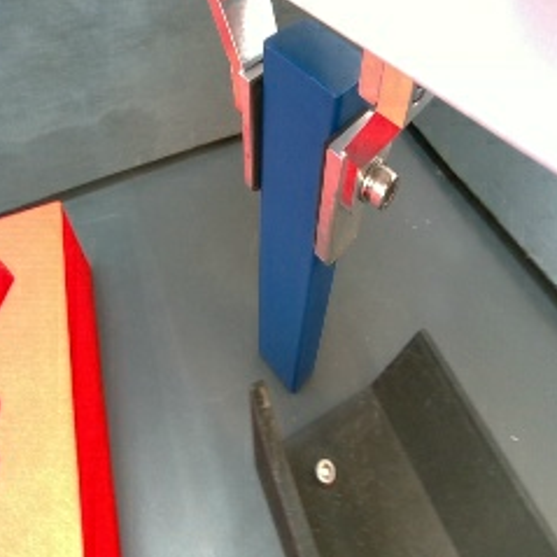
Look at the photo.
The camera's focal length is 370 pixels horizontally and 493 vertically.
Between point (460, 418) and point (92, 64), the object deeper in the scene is point (92, 64).
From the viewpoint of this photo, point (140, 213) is 0.292m away.
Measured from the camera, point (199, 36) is 0.308m away.
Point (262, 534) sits 0.188m from the camera.
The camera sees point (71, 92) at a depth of 0.283m.
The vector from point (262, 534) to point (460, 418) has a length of 0.111m.
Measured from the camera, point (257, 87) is 0.130m away.
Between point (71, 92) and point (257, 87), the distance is 0.226m.
